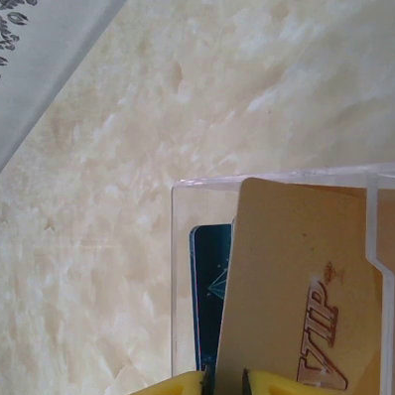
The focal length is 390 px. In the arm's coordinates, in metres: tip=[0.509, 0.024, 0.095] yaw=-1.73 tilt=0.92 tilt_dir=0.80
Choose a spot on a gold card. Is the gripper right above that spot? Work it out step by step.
Gold card: pixel (305, 288)
Going straight down, the gripper lands at: (228, 390)
Gap right in the image ≈ 0.010 m
Gap up in the image ≈ 0.024 m
Image right, in the arm's axes = (cos(yaw), sin(yaw)) = (cos(-1.73), sin(-1.73)) = (-0.159, -0.987)
Image up, in the arm's axes = (-sin(yaw), cos(yaw)) = (0.987, -0.159)
Move = gap right · image right + gap up · image up = 0.010 · (-0.159, -0.987) + 0.024 · (0.987, -0.159) = (0.022, -0.014) m
Goal = tip + move = (0.509, 0.024) + (0.022, -0.014) = (0.531, 0.010) m
Length of the move = √(0.022² + (-0.014)²) = 0.026 m
Lined up (within 0.02 m)? 0.026 ≥ 0.02, so no
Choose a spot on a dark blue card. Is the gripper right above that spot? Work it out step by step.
Dark blue card: pixel (210, 288)
Going straight down, the gripper lands at: (228, 390)
Gap right in the image ≈ -0.016 m
Gap up in the image ≈ 0.023 m
Image right, in the arm's axes = (cos(yaw), sin(yaw)) = (cos(-1.73), sin(-1.73)) = (-0.159, -0.987)
Image up, in the arm's axes = (-sin(yaw), cos(yaw)) = (0.987, -0.159)
Move = gap right · image right + gap up · image up = -0.016 · (-0.159, -0.987) + 0.023 · (0.987, -0.159) = (0.025, 0.012) m
Goal = tip + move = (0.509, 0.024) + (0.025, 0.012) = (0.534, 0.036) m
Length of the move = √(0.025² + 0.012²) = 0.028 m
Lined up (within 0.02 m)? 0.028 ≥ 0.02, so no
